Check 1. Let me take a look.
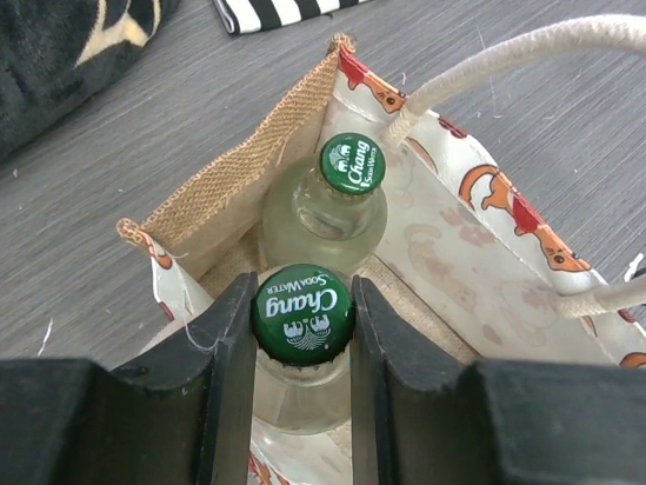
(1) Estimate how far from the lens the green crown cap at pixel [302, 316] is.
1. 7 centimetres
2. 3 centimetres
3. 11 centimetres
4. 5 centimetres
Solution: 3. 11 centimetres
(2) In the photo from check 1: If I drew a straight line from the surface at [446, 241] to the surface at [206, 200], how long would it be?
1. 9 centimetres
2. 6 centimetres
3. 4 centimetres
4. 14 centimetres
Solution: 4. 14 centimetres
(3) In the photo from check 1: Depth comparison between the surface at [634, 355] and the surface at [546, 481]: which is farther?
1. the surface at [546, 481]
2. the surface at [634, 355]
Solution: 2. the surface at [634, 355]
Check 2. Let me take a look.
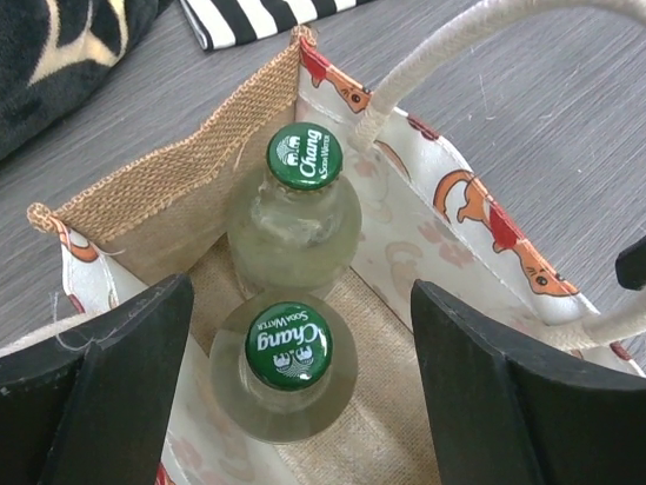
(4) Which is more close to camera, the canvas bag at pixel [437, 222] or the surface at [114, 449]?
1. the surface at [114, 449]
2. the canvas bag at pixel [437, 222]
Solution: 1. the surface at [114, 449]
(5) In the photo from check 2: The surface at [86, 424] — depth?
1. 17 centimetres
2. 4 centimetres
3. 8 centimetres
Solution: 3. 8 centimetres
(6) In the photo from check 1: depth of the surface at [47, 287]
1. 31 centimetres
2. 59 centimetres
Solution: 1. 31 centimetres
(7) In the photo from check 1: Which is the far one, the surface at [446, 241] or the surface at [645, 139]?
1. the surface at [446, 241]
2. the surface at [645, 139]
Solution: 2. the surface at [645, 139]
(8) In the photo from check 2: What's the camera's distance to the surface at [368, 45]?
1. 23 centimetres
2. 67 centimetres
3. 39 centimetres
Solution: 3. 39 centimetres
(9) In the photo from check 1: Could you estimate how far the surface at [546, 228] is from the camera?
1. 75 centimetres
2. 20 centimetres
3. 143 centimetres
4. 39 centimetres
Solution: 2. 20 centimetres
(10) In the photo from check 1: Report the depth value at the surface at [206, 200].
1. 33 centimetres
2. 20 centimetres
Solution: 2. 20 centimetres
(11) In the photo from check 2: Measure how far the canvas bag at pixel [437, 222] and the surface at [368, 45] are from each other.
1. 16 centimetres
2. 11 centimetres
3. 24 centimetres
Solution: 3. 24 centimetres
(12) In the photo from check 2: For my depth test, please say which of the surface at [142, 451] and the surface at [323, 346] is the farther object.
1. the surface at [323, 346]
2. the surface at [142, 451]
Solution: 1. the surface at [323, 346]
